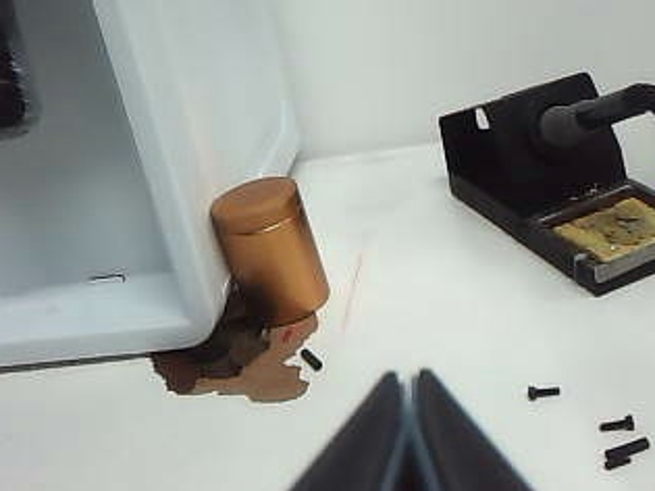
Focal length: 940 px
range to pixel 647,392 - 40cm.
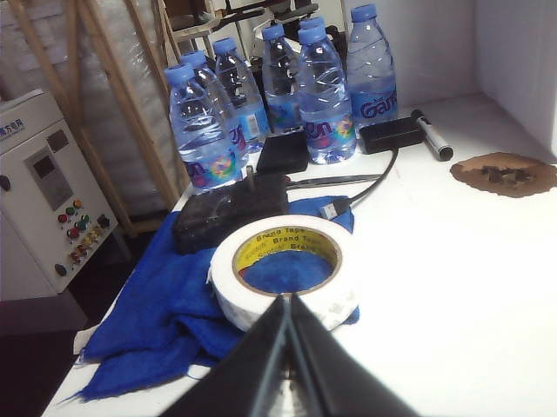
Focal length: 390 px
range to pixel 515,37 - 46cm.
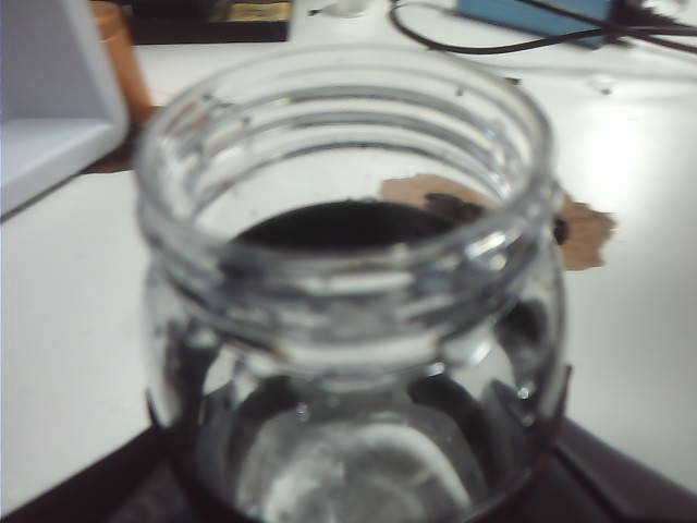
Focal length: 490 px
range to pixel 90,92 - 26cm.
